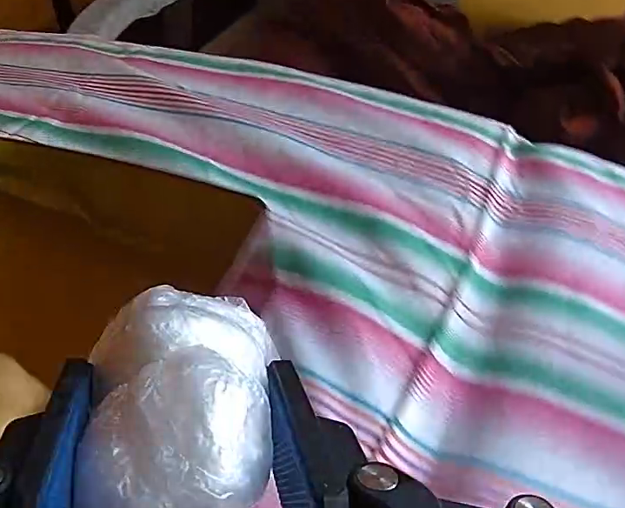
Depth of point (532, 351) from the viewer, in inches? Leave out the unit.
9.6
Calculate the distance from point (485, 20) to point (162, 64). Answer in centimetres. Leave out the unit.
57.6
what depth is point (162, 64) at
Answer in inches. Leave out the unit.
17.3
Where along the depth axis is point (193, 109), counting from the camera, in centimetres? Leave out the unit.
37.9
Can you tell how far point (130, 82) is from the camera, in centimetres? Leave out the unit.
41.5
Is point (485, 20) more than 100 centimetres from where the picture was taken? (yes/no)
no
